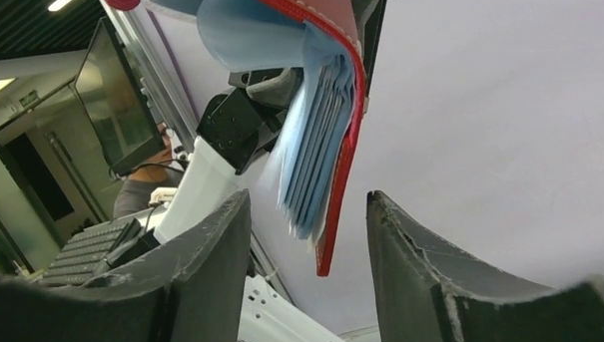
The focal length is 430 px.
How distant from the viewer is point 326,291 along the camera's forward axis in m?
0.837

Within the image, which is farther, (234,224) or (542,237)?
(542,237)

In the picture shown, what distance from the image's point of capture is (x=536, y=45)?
0.582 m

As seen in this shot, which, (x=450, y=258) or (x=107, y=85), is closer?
(x=450, y=258)

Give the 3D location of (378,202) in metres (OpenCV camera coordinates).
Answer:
(0.023, 0.009, 0.127)

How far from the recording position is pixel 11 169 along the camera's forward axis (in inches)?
202.19

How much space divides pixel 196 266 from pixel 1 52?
4.878m

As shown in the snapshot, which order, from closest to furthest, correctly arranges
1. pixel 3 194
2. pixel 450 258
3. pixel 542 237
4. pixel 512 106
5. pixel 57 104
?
pixel 450 258 < pixel 512 106 < pixel 542 237 < pixel 57 104 < pixel 3 194

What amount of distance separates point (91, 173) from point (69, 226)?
0.793 meters

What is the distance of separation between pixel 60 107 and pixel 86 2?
4.473 ft

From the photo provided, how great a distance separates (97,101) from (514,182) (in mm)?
708

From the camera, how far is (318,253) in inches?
6.10

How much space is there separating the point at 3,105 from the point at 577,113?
5730 millimetres

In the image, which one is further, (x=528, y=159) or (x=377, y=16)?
(x=528, y=159)

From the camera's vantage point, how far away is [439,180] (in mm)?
693

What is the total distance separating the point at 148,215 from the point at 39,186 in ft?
17.287

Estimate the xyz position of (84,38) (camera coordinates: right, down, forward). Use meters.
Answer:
(-2.302, -1.408, 4.536)

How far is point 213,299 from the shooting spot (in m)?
0.094

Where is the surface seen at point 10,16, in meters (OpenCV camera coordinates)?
(-2.378, -1.264, 3.491)

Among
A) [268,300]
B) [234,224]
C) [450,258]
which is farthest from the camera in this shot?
[268,300]

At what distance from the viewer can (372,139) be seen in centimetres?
70.0

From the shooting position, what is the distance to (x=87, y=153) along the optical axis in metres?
4.881

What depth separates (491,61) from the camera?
60.7 cm
